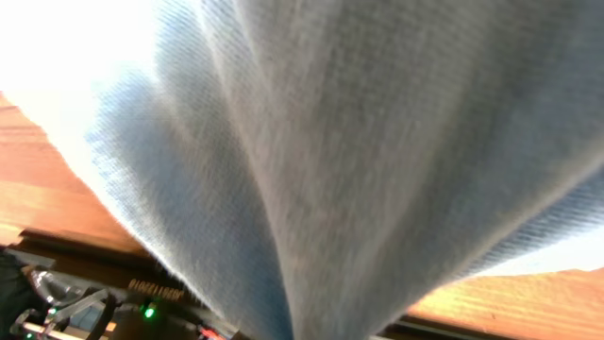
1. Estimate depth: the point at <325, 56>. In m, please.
0.09 meters
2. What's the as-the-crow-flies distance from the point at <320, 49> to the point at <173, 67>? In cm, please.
5 centimeters
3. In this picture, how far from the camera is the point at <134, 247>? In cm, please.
24 centimeters
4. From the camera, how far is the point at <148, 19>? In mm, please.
93 millimeters
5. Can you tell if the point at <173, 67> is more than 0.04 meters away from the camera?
Yes
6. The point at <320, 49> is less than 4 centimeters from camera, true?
No
